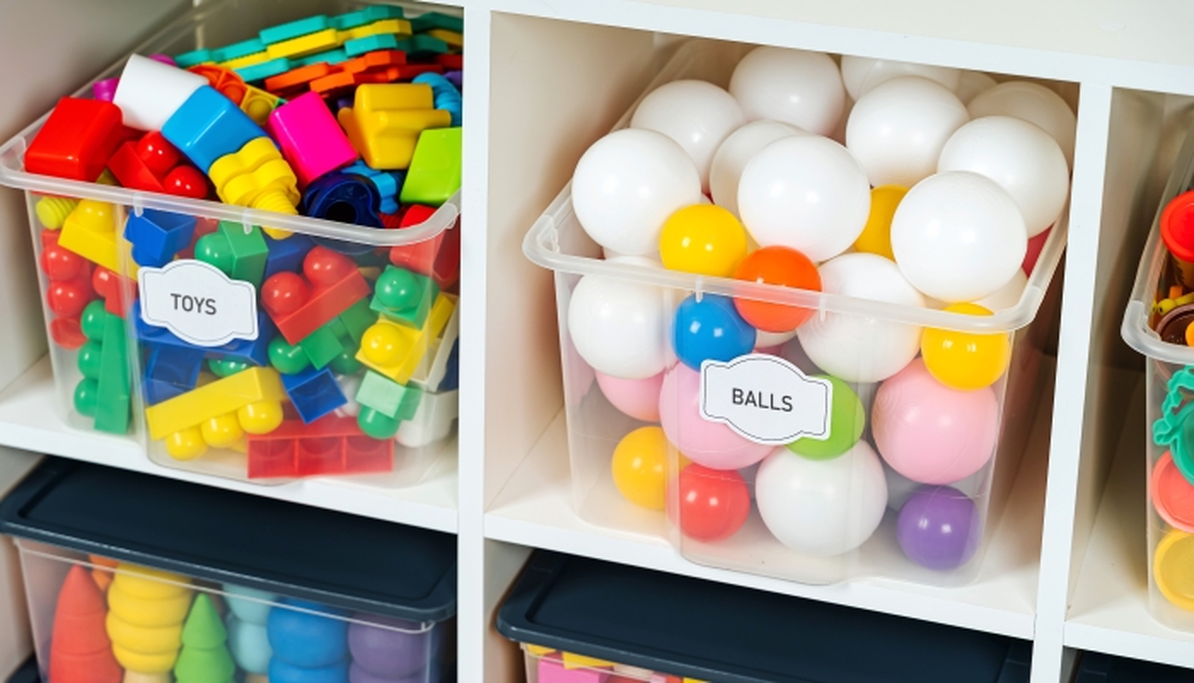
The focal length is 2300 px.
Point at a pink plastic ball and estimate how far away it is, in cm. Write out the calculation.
Pixel: (933, 427)
Endpoints: (875, 405), (993, 448)
Apparent size = √((993 - 875)² + (448 - 405)²) = 126 px
True size ≈ 6.8 cm
Distance = focal length · true size / apparent size = 2300 · 6.8 / 126 = 124.1 cm
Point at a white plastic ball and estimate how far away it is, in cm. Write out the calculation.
Pixel: (959, 236)
Endpoints: (892, 229), (1027, 245)
Apparent size = √((1027 - 892)² + (245 - 229)²) = 136 px
True size ≈ 7.1 cm
Distance = focal length · true size / apparent size = 2300 · 7.1 / 136 = 120.1 cm
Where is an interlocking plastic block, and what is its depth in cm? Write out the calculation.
Pixel: (318, 449)
Endpoints: (249, 451), (393, 448)
Apparent size = √((393 - 249)² + (451 - 448)²) = 144 px
True size ≈ 8.5 cm
Distance = focal length · true size / apparent size = 2300 · 8.5 / 144 = 135.8 cm
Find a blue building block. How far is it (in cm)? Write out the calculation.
Pixel: (210, 127)
Endpoints: (162, 128), (260, 127)
Apparent size = √((260 - 162)² + (128 - 127)²) = 98 px
True size ≈ 5.7 cm
Distance = focal length · true size / apparent size = 2300 · 5.7 / 98 = 133.8 cm
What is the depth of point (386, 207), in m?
1.364
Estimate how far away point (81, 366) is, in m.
1.402
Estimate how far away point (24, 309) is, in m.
1.452
